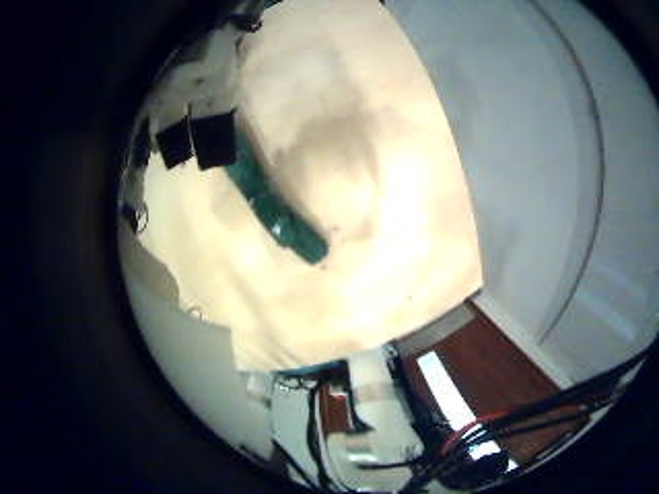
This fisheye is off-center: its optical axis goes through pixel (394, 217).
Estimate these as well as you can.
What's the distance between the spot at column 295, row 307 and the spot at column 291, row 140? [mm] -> around 287 mm
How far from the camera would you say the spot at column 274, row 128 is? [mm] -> around 160 mm
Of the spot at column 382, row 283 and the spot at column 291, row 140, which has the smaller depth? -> the spot at column 291, row 140
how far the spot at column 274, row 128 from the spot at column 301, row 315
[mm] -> around 329 mm
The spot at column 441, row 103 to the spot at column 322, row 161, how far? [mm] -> around 215 mm
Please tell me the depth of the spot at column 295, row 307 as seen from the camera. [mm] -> around 234 mm
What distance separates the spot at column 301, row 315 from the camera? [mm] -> around 241 mm
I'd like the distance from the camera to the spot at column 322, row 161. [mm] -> around 193 mm
